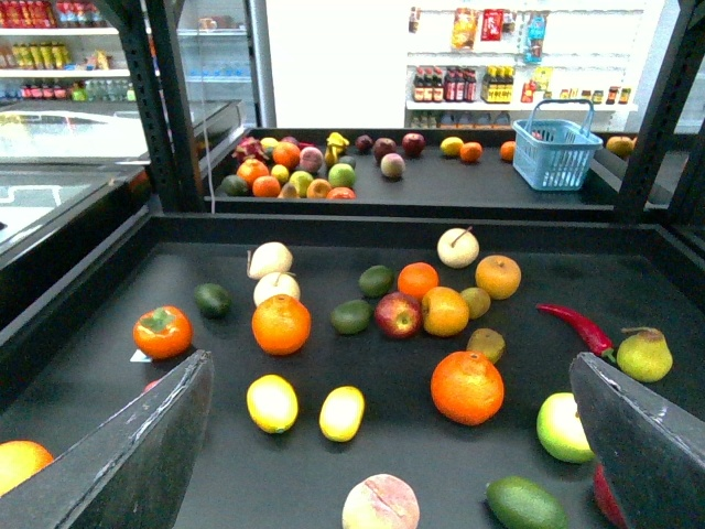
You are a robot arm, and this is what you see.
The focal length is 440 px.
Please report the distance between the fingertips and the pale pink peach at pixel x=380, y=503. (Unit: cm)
43.4 cm
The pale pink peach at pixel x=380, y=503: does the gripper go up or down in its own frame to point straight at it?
down
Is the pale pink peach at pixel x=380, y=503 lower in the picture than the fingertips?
yes
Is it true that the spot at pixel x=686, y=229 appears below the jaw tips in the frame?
no
